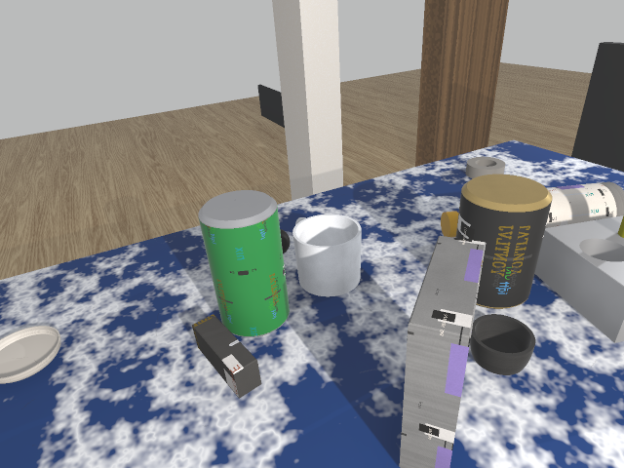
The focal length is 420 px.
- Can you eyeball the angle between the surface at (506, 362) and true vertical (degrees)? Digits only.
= 3
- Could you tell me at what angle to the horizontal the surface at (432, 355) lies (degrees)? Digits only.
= 90
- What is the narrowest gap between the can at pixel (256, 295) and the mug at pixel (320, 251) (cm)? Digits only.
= 2.6
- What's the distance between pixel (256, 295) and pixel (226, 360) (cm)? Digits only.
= 6.0
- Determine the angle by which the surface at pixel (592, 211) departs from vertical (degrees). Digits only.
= 28
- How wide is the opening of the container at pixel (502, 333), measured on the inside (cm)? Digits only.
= 4.2
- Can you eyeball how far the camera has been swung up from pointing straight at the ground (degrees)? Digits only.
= 60
